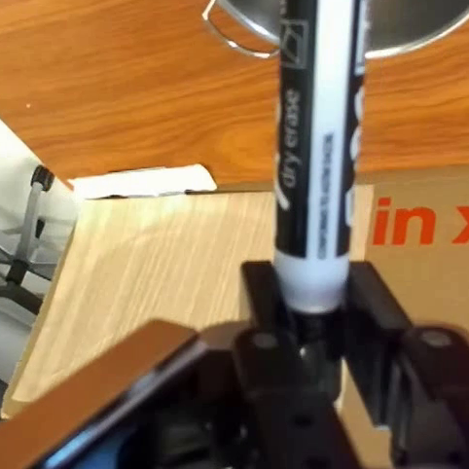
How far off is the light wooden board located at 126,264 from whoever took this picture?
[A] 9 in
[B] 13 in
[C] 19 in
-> [C] 19 in
